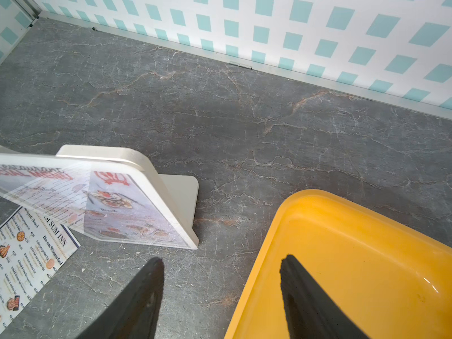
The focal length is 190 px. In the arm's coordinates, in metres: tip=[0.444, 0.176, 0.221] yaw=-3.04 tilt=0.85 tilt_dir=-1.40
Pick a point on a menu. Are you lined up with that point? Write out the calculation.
Menu: at (31, 245)
Where the gripper would land, going straight down: (232, 255)
Offset right in the image ≈ -0.340 m
Offset up in the image ≈ 0.009 m
Image right, in the arm's axes = (cos(yaw), sin(yaw)) = (cos(-3.04), sin(-3.04)) = (-0.995, -0.101)
Image up, in the arm's axes = (-sin(yaw), cos(yaw)) = (0.101, -0.995)
Move = offset right × image right + offset up × image up = -0.340 × (-0.995, -0.101) + 0.009 × (0.101, -0.995) = (0.339, 0.025) m
Target = tip + move = (0.444, 0.176) + (0.339, 0.025) = (0.783, 0.201) m
Distance to move = √(0.339² + 0.025²) = 0.340 m
Lined up (within 0.02 m)? 0.340 ≥ 0.02, so no
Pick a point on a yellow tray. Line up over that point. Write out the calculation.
Yellow tray: at (405, 286)
Where the gripper would land, going straight down: (232, 255)
Offset right in the image ≈ 0.231 m
Offset up in the image ≈ -0.033 m
Image right, in the arm's axes = (cos(yaw), sin(yaw)) = (cos(-3.04), sin(-3.04)) = (-0.995, -0.101)
Image up, in the arm's axes = (-sin(yaw), cos(yaw)) = (0.101, -0.995)
Move = offset right × image right + offset up × image up = 0.231 × (-0.995, -0.101) + (-0.033) × (0.101, -0.995) = (-0.233, 0.010) m
Target = tip + move = (0.444, 0.176) + (-0.233, 0.010) = (0.211, 0.186) m
Distance to move = √((-0.233)² + 0.010²) = 0.233 m
Lined up to begin with (within 0.02 m)? 0.233 ≥ 0.02, so no
